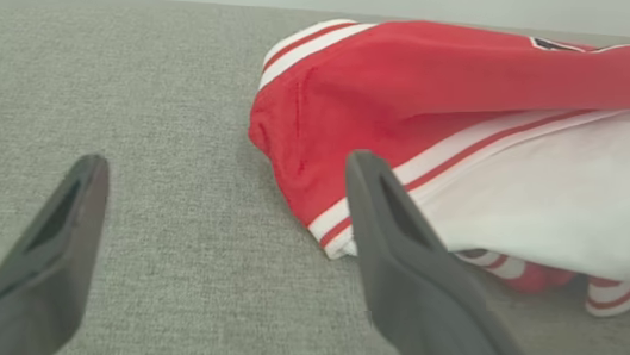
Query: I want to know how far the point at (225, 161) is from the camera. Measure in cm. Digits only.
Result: 26.6
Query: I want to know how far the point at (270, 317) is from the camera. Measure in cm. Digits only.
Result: 20.6
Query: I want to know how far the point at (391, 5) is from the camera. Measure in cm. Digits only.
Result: 65.5
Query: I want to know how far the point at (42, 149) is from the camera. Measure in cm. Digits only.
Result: 25.2
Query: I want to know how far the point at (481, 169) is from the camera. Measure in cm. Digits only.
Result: 23.3
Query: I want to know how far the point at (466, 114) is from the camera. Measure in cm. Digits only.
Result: 24.0
